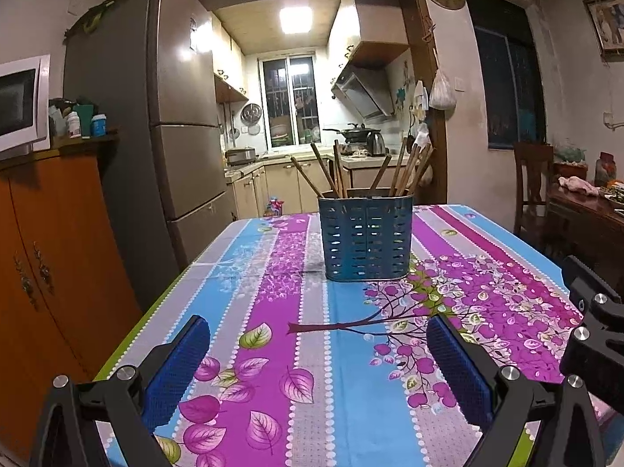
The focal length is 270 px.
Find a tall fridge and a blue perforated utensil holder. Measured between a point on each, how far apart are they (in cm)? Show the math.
Tall fridge: at (140, 66), depth ≈ 68.1 cm
Blue perforated utensil holder: at (366, 234), depth ≈ 41.6 cm
Difference across the image ≈ 95.2 cm
Depth difference = 68.1 - 41.6 = 26.5 cm
Total distance = √(difference across the image² + depth difference²) = √(95.2² + 26.5²) = 98.8 cm
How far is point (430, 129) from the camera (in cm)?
151.0
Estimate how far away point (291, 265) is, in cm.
52.9
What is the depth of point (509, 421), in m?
0.04
